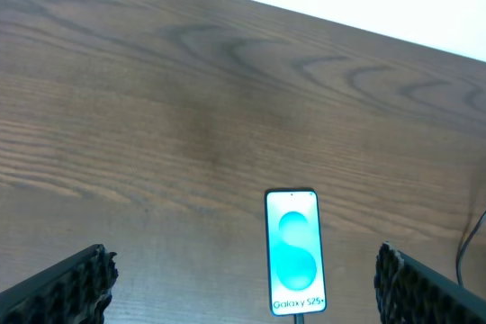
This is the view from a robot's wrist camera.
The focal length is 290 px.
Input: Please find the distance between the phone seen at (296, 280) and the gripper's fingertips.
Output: 12.4 inches
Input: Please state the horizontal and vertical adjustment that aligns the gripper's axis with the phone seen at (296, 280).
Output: 2.5 inches right and 9.2 inches down
